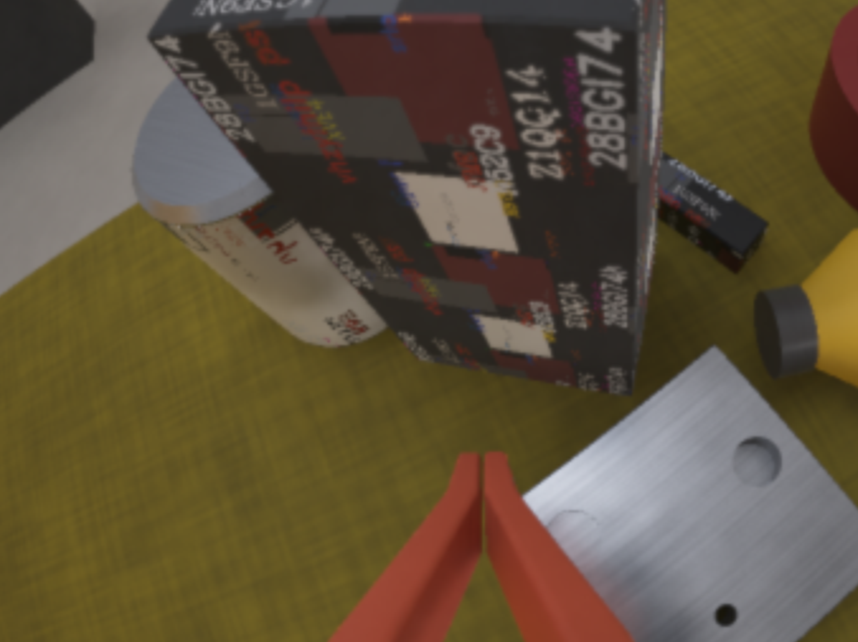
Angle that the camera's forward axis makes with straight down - 27°
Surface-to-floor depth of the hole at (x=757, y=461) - 1.2 centimetres
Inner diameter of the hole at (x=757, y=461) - 1.7 centimetres
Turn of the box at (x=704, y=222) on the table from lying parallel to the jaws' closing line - 46°
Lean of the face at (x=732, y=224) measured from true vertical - 89°
